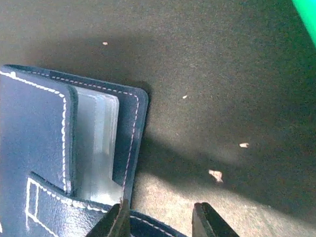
Checking point [133, 146] against point [281, 51], the one with less depth is point [281, 51].
The distance separating point [133, 146] and point [90, 154] is roughly 2.1 cm.
Point [68, 211] appears at a camera distance of 9.7 cm.
In this image, the depth of point [260, 184] is roughly 10.5 cm.
From the viewpoint of this photo, point [226, 71] is 10.4 cm away.
Point [90, 154] appears at a camera distance of 11.0 cm.
From the viewpoint of this photo, point [267, 183] is 10.4 cm away.
